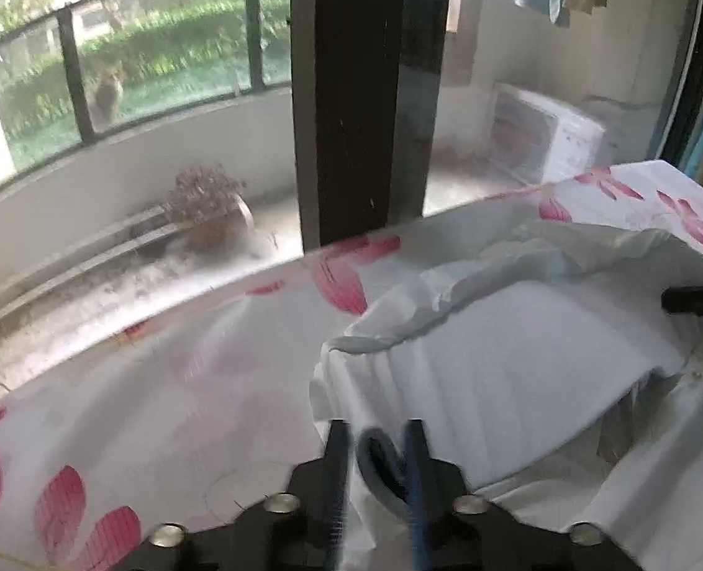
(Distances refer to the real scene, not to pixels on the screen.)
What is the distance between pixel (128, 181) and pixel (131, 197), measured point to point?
approximately 0.2 feet
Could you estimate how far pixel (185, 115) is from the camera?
approximately 4.2 feet
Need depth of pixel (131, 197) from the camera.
approximately 4.3 feet
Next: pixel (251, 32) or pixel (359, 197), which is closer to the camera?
pixel (359, 197)
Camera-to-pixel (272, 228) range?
approximately 5.0 feet
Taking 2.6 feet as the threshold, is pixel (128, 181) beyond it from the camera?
yes
